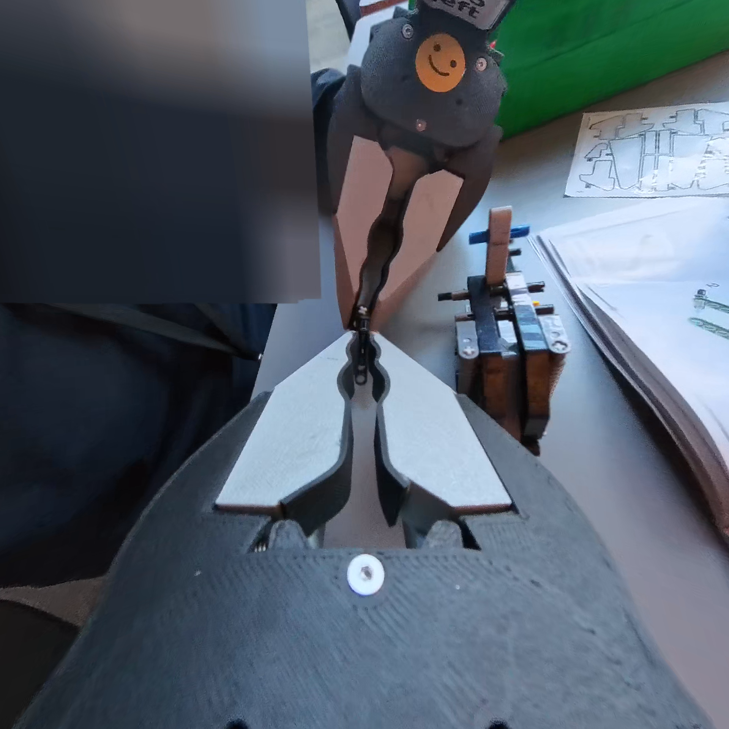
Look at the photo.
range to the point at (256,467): 7.2 centimetres
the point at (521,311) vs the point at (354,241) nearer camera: the point at (521,311)
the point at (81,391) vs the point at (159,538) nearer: the point at (159,538)
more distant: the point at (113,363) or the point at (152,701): the point at (113,363)
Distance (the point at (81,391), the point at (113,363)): 2.5 centimetres
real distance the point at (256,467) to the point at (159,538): 2.1 centimetres
